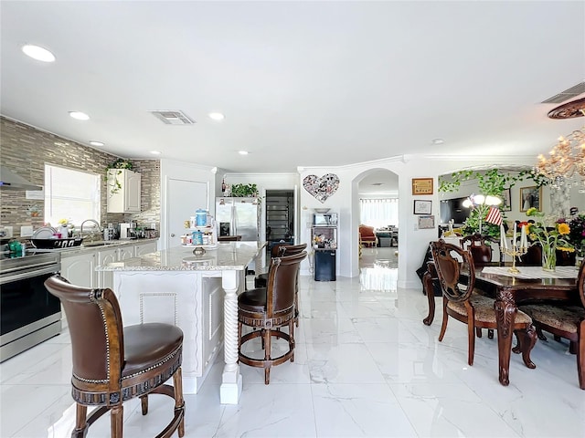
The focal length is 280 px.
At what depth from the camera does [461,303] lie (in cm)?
249

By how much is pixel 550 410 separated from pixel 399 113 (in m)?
2.62

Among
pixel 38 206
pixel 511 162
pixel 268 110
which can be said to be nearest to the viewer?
pixel 268 110

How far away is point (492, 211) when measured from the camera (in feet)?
12.2

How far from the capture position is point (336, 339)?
288 centimetres

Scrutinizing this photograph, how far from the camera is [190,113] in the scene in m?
2.85

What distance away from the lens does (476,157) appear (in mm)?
4785

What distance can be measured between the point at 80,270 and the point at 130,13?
3050 mm

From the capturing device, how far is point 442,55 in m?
1.82

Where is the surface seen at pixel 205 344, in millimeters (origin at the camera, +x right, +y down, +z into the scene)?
(-645, 928, 2049)

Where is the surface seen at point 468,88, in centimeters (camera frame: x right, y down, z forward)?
(146, -108, 229)

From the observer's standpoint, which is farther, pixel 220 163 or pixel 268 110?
pixel 220 163

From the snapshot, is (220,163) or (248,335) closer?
(248,335)

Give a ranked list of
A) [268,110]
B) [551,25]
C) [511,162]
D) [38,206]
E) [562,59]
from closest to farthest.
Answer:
1. [551,25]
2. [562,59]
3. [268,110]
4. [38,206]
5. [511,162]

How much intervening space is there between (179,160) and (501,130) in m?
5.05

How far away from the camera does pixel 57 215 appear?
375 centimetres

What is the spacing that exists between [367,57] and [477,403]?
2.45 m

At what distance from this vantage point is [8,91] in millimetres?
2387

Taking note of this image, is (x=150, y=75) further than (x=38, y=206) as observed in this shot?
No

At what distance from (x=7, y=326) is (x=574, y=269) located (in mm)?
5381

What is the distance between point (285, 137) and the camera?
3723mm

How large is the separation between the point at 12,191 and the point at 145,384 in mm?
3170

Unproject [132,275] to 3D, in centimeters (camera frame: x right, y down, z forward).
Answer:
(-113, 39, 195)
